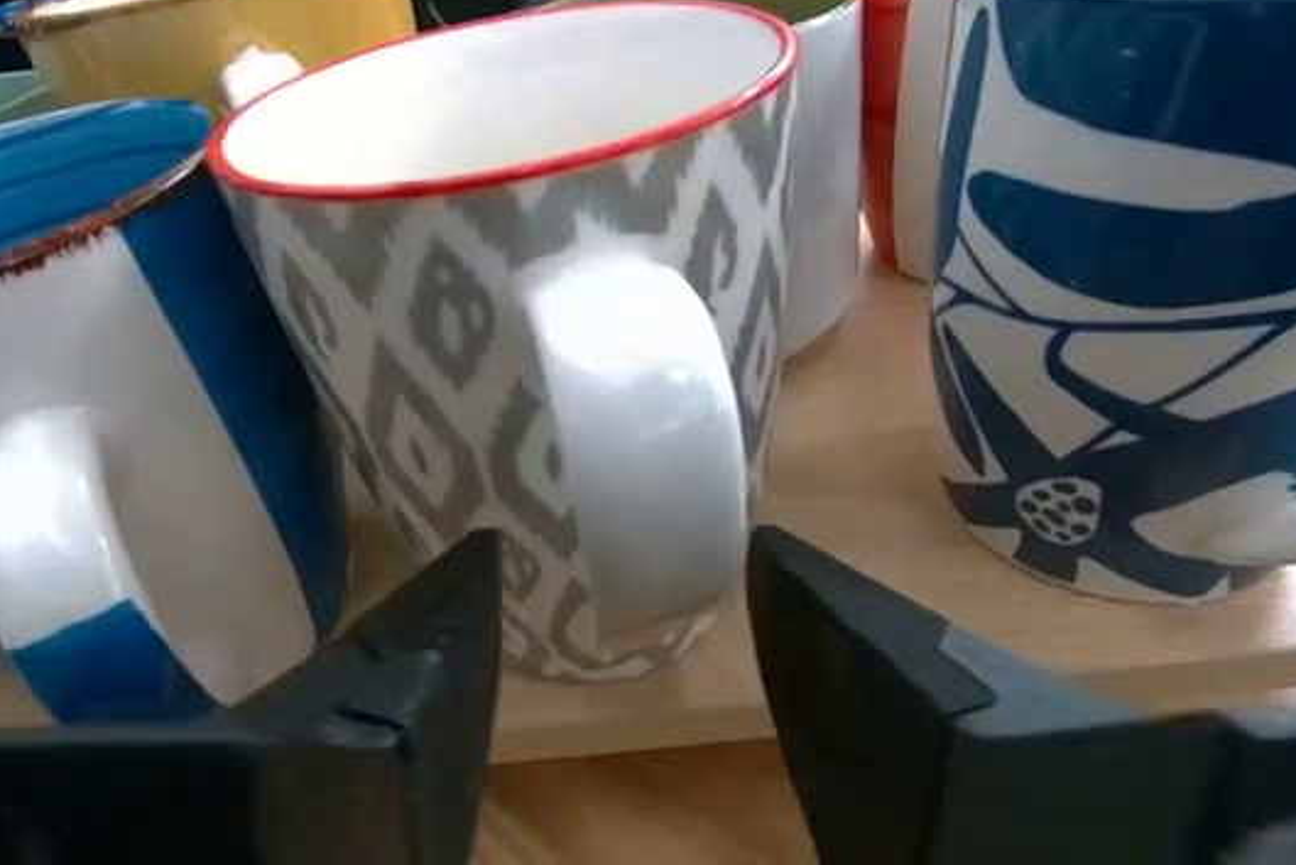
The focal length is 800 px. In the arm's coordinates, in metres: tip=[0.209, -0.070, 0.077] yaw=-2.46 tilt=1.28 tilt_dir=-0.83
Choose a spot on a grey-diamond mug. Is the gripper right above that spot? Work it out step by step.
Grey-diamond mug: pixel (520, 302)
Where the gripper would land: (633, 561)
Offset right in the image ~ -0.007 m
Offset up in the image ~ 0.006 m
Image right, in the arm's axes = (cos(yaw), sin(yaw)) = (cos(-2.46), sin(-2.46)) = (-0.777, -0.630)
Image up, in the arm's axes = (-sin(yaw), cos(yaw)) = (0.630, -0.777)
Move = offset right * image right + offset up * image up = -0.007 * (-0.777, -0.630) + 0.006 * (0.630, -0.777) = (0.009, 0.000) m
Target = tip + move = (0.209, -0.070) + (0.009, 0.000) = (0.218, -0.070) m
Distance to move = sqrt(0.009**2 + 0.000**2) = 0.009 m
Lined up (within 0.02 m)? 0.009 < 0.02, so yes
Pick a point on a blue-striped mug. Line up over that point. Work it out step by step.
Blue-striped mug: pixel (28, 425)
Where the gripper would land: (633, 561)
Offset right in the image ~ -0.072 m
Offset up in the image ~ 0.004 m
Image right, in the arm's axes = (cos(yaw), sin(yaw)) = (cos(-2.46), sin(-2.46)) = (-0.777, -0.630)
Image up, in the arm's axes = (-sin(yaw), cos(yaw)) = (0.630, -0.777)
Move = offset right * image right + offset up * image up = -0.072 * (-0.777, -0.630) + 0.004 * (0.630, -0.777) = (0.058, 0.042) m
Target = tip + move = (0.209, -0.070) + (0.058, 0.042) = (0.267, -0.028) m
Distance to move = sqrt(0.058**2 + 0.042**2) = 0.072 m
Lined up before the move (within 0.02 m)? 0.072 >= 0.02, so no
